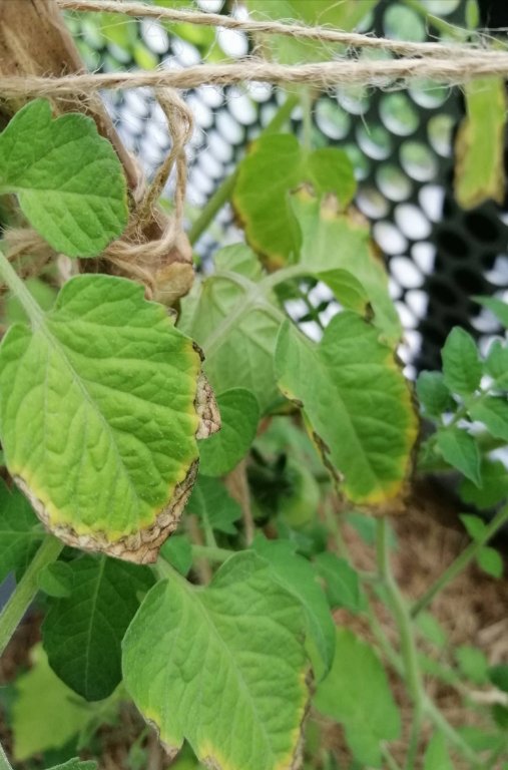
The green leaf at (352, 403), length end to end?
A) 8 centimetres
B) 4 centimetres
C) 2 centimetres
A)
